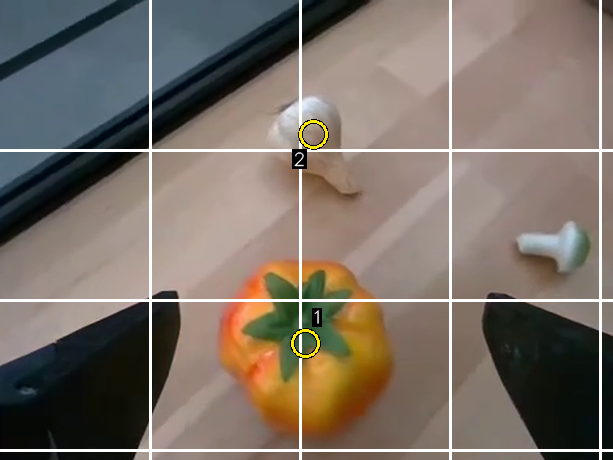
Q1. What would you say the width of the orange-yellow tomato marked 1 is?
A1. approx. 7 cm

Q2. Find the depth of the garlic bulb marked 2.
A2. approx. 24 cm

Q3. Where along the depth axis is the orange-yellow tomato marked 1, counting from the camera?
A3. approx. 17 cm

